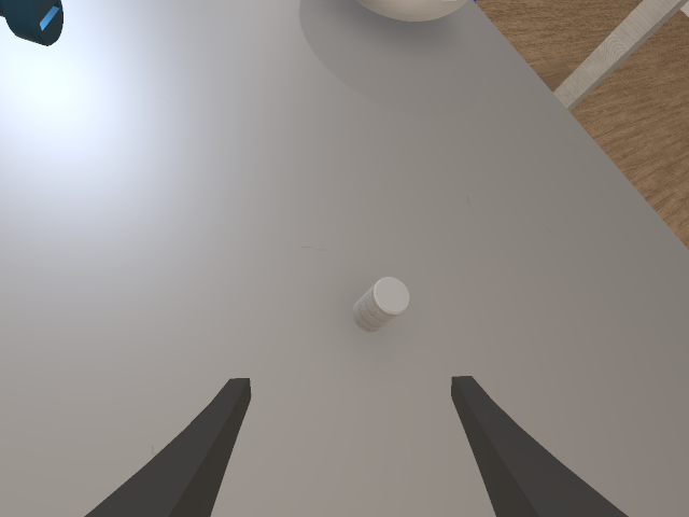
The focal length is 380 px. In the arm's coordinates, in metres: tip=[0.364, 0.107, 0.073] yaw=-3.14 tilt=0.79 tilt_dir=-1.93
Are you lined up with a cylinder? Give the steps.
Cylinder: pixel (381, 304)
Going straight down, the gripper lands at: (282, 418)
Offset right in the image: about 0.044 m
Offset up in the image: about 0.056 m
Image right, in the arm's axes = (cos(yaw), sin(yaw)) = (cos(-3.14), sin(-3.14)) = (-1.000, -0.002)
Image up, in the arm's axes = (-sin(yaw), cos(yaw)) = (0.002, -1.000)
Move = offset right * image right + offset up * image up = 0.044 * (-1.000, -0.002) + 0.056 * (0.002, -1.000) = (-0.044, -0.056) m
Goal = tip + move = (0.364, 0.107) + (-0.044, -0.056) = (0.320, 0.051) m
Length of the move = sqrt((-0.044)^2 + (-0.056)^2) = 0.071 m
Lined up (within 0.02 m)? 0.071 >= 0.02, so no
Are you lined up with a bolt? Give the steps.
Bolt: pixel (34, 19)
Going straight down, the gripper lands at: (282, 418)
Offset right in the image: about -0.174 m
Offset up in the image: about 0.222 m
Image right, in the arm's axes = (cos(yaw), sin(yaw)) = (cos(-3.14), sin(-3.14)) = (-1.000, -0.002)
Image up, in the arm's axes = (-sin(yaw), cos(yaw)) = (0.002, -1.000)
Move = offset right * image right + offset up * image up = -0.174 * (-1.000, -0.002) + 0.222 * (0.002, -1.000) = (0.174, -0.222) m
Goal = tip + move = (0.364, 0.107) + (0.174, -0.222) = (0.538, -0.115) m
Length of the move = sqrt(0.174^2 + (-0.222)^2) = 0.282 m
Lined up (within 0.02 m)? 0.282 >= 0.02, so no
